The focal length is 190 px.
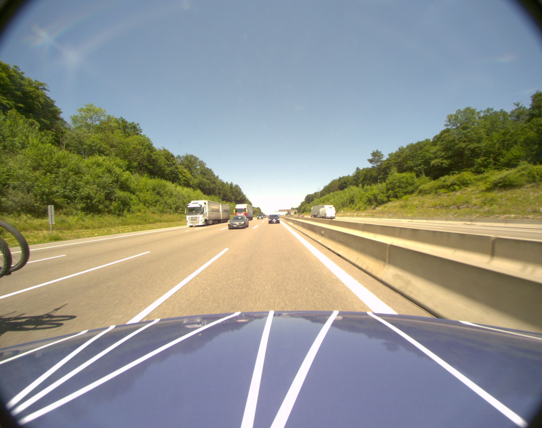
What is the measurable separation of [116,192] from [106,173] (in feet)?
12.5

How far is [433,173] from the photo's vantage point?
57.5 metres

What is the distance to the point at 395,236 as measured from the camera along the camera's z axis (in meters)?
7.50

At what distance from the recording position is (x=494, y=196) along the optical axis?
28.5m

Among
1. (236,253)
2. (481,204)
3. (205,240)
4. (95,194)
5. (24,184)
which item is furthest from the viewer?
(481,204)

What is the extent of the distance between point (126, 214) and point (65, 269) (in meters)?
25.2

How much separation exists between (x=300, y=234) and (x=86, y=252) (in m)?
12.6

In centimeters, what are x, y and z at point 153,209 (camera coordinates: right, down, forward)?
(-2174, -121, 3482)

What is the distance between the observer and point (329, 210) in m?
35.1

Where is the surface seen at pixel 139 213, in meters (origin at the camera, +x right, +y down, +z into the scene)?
(-21.01, -0.47, 30.10)

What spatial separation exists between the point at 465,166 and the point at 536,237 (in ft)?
173

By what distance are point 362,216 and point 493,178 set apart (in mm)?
26035

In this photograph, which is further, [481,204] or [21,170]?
[481,204]

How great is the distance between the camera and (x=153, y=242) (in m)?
12.9

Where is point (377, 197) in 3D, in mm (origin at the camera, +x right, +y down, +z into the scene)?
(35805, -6465, 64712)

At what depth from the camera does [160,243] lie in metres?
12.0

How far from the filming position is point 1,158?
1758 centimetres

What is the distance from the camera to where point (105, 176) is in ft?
89.0

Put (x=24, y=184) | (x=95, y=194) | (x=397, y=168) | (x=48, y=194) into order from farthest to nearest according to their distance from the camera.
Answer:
1. (x=397, y=168)
2. (x=95, y=194)
3. (x=48, y=194)
4. (x=24, y=184)

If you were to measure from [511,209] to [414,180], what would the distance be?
29.4m

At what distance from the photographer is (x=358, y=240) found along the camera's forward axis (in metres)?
10.2

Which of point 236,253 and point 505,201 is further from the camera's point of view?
point 505,201
